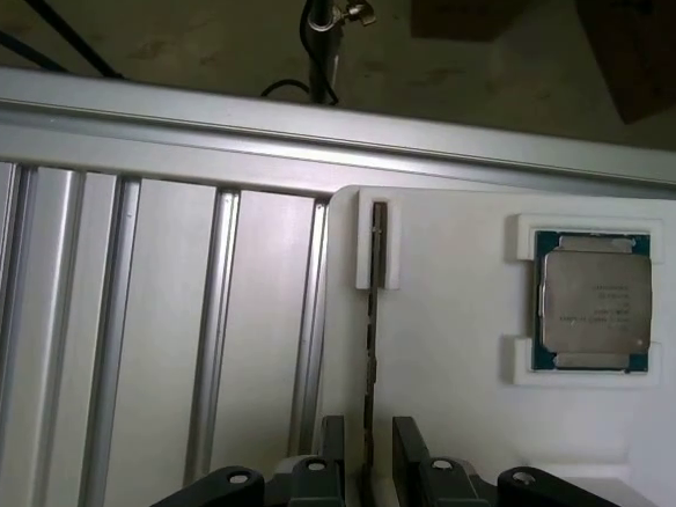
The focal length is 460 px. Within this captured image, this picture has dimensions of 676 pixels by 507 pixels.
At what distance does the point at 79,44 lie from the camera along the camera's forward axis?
63.5 centimetres

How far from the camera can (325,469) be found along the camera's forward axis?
0.099 meters

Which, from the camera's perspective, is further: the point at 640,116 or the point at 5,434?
the point at 640,116

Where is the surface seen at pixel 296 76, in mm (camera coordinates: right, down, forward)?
(-95, -410, 1060)

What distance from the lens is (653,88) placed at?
3.286ft

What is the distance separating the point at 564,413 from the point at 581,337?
1.33 inches

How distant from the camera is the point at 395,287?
155mm

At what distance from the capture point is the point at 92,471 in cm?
17.7

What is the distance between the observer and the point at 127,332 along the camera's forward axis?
0.179 m

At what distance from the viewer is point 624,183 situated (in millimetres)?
196

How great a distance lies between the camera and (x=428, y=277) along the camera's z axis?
0.179m

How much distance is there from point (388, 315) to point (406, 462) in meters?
0.074

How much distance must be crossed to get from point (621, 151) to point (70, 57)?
1178mm

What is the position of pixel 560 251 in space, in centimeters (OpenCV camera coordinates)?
(8.3, -0.1, 17.0)

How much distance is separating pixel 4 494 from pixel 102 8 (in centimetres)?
117.3

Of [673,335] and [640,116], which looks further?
[640,116]
